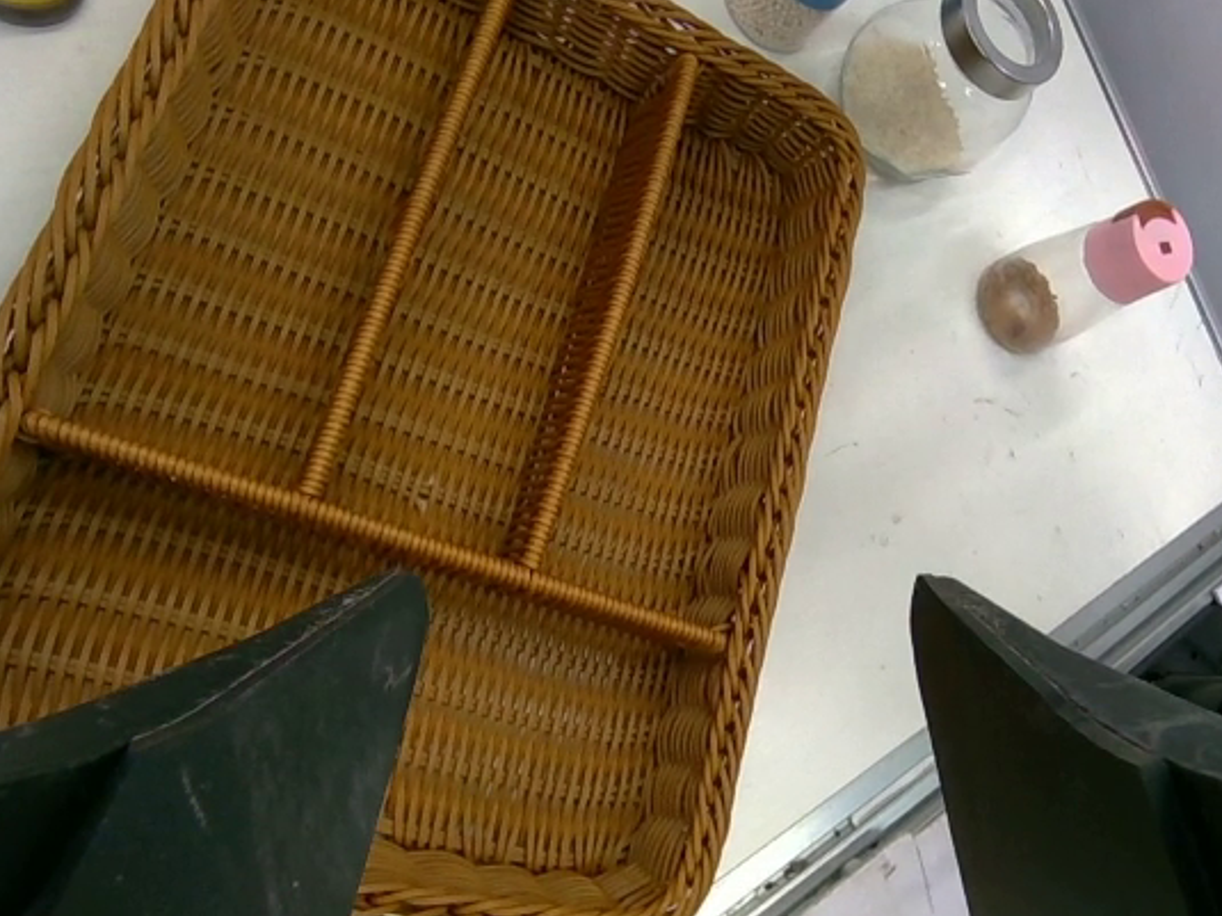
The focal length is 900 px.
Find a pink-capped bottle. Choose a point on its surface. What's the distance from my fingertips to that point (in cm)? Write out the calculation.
Where the fingertips would meet: at (663, 594), depth ≈ 14.9 cm
Pink-capped bottle: at (1060, 284), depth ≈ 50.3 cm
Ahead = object depth − fingertip depth = 50.3 − 14.9 = 35.4 cm
Right of the fingertips ≈ 21.1 cm
Down from the fingertips ≈ -13.4 cm
Total distance = √(ahead² + right² + down²) = √(35.4² + 21.1² + (-13.4)²) = 43.3 cm
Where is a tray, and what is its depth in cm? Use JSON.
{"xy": [435, 266], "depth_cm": 39.8}
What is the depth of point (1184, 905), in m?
0.065
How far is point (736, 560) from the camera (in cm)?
39.7
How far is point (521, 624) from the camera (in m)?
0.391
